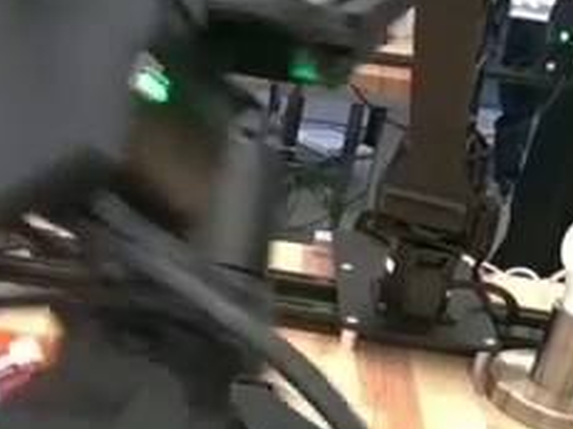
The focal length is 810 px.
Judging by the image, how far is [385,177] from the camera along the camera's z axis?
0.63m

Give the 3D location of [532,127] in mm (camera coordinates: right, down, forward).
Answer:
(607, -215, 2215)

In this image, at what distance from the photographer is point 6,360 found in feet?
1.54

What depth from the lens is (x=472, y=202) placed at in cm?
62.3

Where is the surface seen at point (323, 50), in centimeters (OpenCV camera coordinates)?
(0.9, -4.4, 22.8)

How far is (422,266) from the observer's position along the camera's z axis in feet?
2.19

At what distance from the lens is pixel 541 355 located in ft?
2.05

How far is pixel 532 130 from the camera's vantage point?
7.245ft

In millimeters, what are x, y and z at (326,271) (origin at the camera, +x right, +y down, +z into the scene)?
(34, 55, 780)

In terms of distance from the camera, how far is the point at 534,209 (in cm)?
224.6

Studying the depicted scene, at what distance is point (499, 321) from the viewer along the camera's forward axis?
27.41 inches

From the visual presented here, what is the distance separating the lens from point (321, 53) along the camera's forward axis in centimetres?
22.9

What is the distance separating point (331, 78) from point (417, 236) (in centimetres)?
43.4
